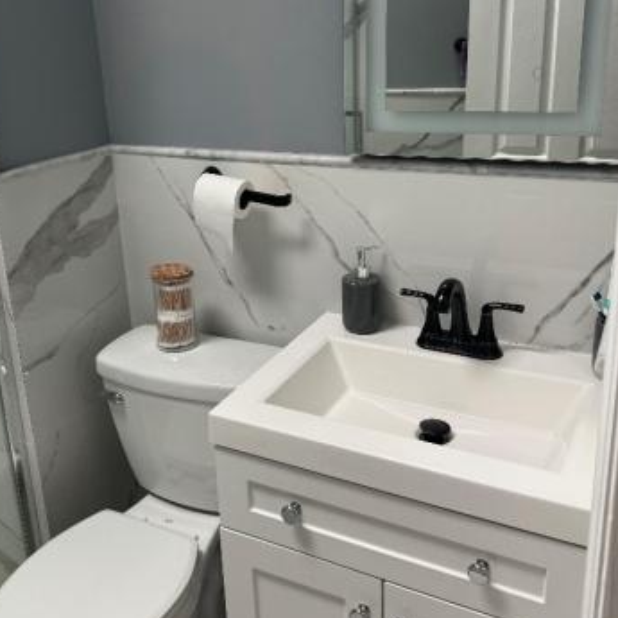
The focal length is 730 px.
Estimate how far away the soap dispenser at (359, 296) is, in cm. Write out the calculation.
Edges: (361, 247), (361, 335)
Real size ≈ 17.8 cm
Size in the image = 335 − 247 = 88 px
Distance from the camera = focal length × real size / size in the image = 730 × 17.8 / 88 = 147.7 cm
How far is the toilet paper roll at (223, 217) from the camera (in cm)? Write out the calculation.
Edges: (225, 174), (225, 251)
Real size ≈ 16.4 cm
Size in the image = 251 − 174 = 77 px
Distance from the camera = focal length × real size / size in the image = 730 × 16.4 / 77 = 155.5 cm
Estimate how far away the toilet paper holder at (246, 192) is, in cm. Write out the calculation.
Edges: (201, 172), (290, 205)
Real size ≈ 20.1 cm
Size in the image = √((290 − 201)² + (205 − 172)²) = 95 px
Distance from the camera = focal length × real size / size in the image = 730 × 20.1 / 95 = 154.5 cm
